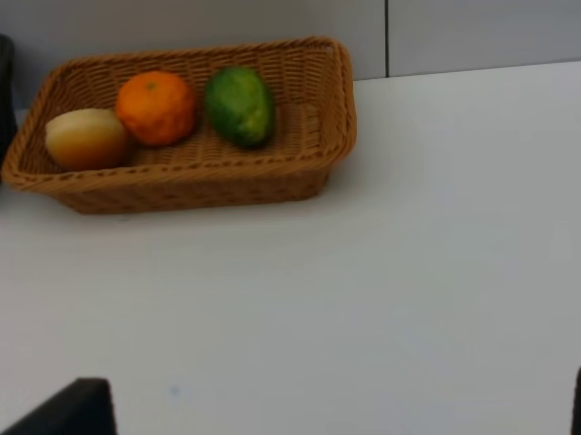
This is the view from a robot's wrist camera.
**Compute the distance along the gripper's forward axis from the finger tips to the tan basket at (194, 183). Round it. Say it as you would aloud.**
thirty-eight centimetres

**Operator question: is the tan basket at (194, 183) to the gripper's left in this view?**
yes

